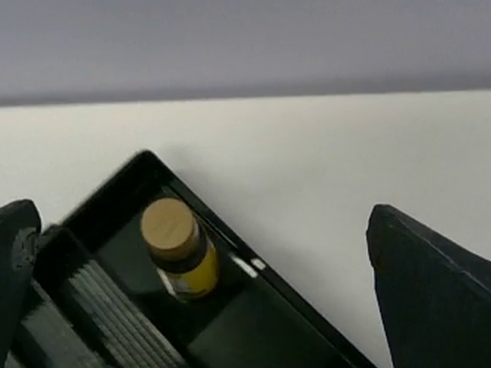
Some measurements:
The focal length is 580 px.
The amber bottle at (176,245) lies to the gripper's left.
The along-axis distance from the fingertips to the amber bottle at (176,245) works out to 7.3 centimetres.
